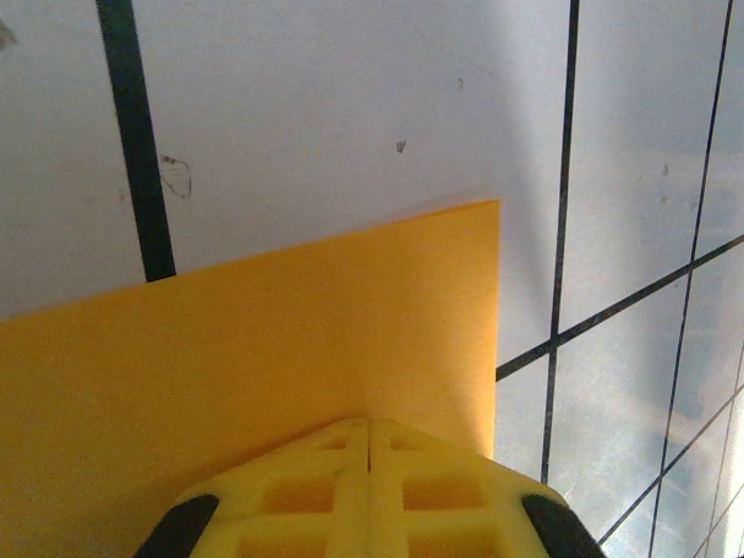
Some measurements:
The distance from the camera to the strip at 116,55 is 5.7 cm.
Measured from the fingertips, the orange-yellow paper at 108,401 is 4.9 cm away.
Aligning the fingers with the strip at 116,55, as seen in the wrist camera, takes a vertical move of 6.9 cm up.
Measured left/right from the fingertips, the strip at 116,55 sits 3.0 cm left.
